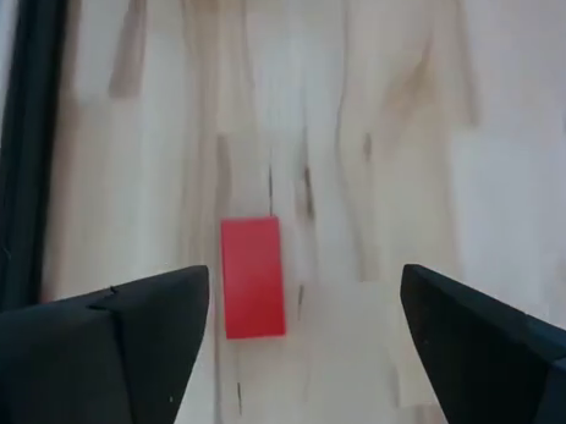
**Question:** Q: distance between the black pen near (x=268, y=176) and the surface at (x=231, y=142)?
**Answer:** This image doesn't seem to have a black pen in it.

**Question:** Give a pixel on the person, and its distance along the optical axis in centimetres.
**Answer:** No person in view, so I can't say.

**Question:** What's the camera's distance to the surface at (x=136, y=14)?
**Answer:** 23.8cm.

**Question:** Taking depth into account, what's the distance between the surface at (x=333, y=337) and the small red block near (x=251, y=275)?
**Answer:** 5.4cm.

